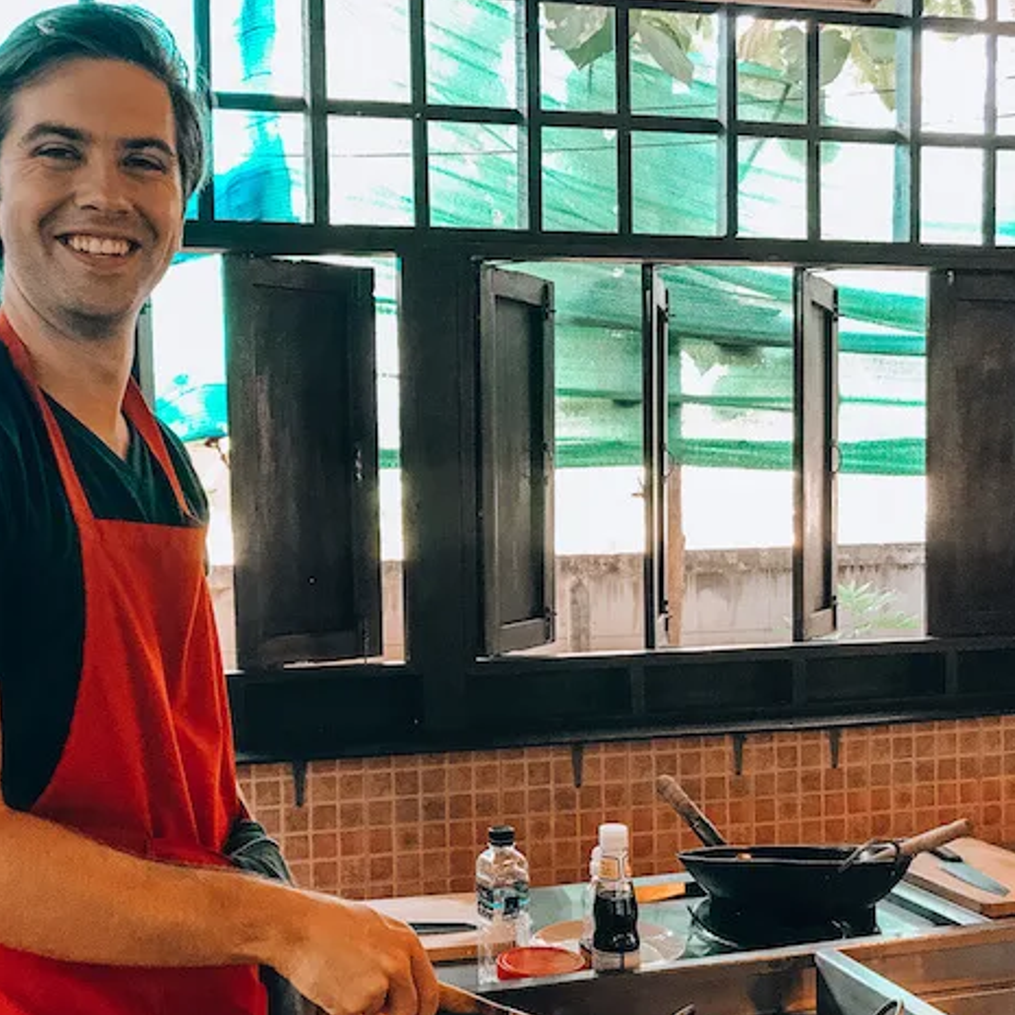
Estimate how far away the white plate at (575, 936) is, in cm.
220.0
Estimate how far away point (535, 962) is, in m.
2.018
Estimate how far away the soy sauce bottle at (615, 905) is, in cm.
191.9
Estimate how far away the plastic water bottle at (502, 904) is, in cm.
220.1
